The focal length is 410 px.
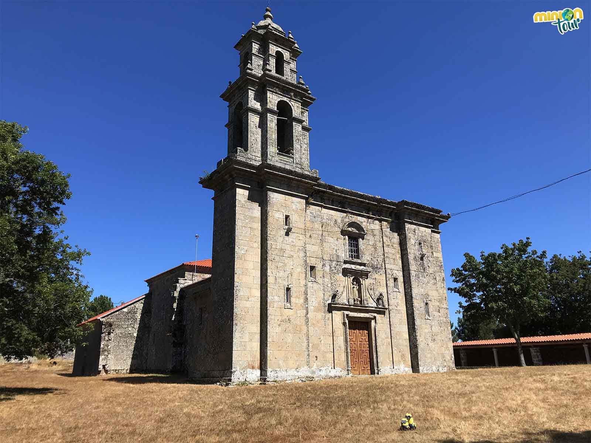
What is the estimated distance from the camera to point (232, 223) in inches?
792

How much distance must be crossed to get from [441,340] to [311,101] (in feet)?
54.8

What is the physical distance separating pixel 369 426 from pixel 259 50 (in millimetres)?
21457

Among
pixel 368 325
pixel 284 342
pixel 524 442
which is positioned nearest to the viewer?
pixel 524 442

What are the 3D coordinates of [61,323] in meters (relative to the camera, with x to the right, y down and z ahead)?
(-9.89, 4.34, 17.53)

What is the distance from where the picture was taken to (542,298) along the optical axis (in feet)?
100

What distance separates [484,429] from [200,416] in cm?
769

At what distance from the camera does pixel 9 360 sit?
678 inches

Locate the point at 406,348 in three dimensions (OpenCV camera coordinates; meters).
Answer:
(6.48, 7.38, 24.09)

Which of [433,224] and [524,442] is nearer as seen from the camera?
[524,442]

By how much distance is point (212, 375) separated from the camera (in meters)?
19.0

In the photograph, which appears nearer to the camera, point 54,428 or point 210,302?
point 54,428

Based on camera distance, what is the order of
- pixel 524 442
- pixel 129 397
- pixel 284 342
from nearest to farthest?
1. pixel 524 442
2. pixel 129 397
3. pixel 284 342

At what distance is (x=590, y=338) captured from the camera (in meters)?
29.6

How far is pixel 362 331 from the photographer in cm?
2308

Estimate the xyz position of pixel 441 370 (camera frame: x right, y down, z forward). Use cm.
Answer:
(866, 881, 2455)

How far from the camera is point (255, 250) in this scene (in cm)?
2009

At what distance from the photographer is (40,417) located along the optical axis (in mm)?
12398

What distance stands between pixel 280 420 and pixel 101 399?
26.2ft

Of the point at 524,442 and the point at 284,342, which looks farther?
the point at 284,342

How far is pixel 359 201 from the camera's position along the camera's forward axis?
2520cm

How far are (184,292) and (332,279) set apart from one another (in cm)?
1400

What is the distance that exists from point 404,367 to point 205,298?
11927 mm
